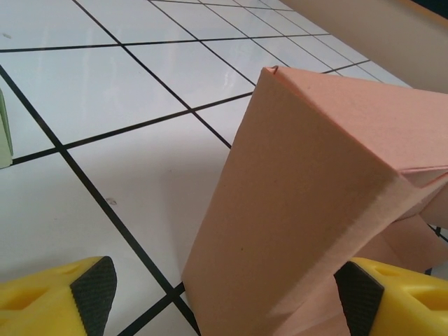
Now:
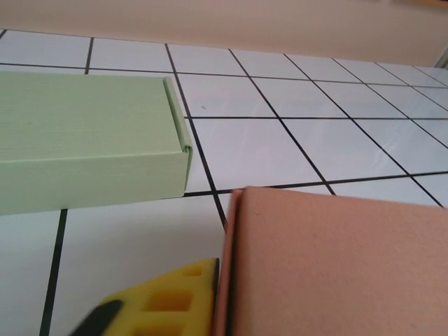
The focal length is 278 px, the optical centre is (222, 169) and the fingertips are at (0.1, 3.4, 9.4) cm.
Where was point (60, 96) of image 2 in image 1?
out of view
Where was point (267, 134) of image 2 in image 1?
[113, 65]
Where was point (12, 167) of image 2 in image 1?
out of view
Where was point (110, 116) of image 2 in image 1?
out of view
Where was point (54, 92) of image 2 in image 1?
out of view
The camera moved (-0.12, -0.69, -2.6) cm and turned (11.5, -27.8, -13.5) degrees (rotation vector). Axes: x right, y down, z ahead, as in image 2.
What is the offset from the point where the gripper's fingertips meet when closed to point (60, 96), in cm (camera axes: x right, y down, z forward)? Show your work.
In image 1: out of view, so can't triangulate
Depth ≈ 19.2 cm
Right of the camera = (x - centre x) · depth / focal length = (60 - 222) · 19.2 / 278 = -11.2 cm
Down from the camera = (y - centre y) · depth / focal length = (96 - 169) · 19.2 / 278 = -5.0 cm
From the fingertips = (right, down, depth) - fingertips = (-11.2, -5.0, 19.2) - (0.1, 3.4, 9.4) = (-11.3, -8.4, 9.8) cm
Would the fingertips close on that exact spot? no
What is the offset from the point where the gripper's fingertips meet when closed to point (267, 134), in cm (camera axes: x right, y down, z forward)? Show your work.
In image 1: (113, 65)
Lens distortion: small, but the parallax is too slight for a reliable depth
Depth ≈ 27.8 cm
Right of the camera = (x - centre x) · depth / focal length = (267 - 222) · 27.8 / 278 = 4.5 cm
Down from the camera = (y - centre y) · depth / focal length = (134 - 169) · 27.8 / 278 = -3.5 cm
From the fingertips = (right, down, depth) - fingertips = (4.5, -3.5, 27.8) - (0.1, 3.4, 9.4) = (4.4, -6.9, 18.4) cm
Would the fingertips close on that exact spot? no
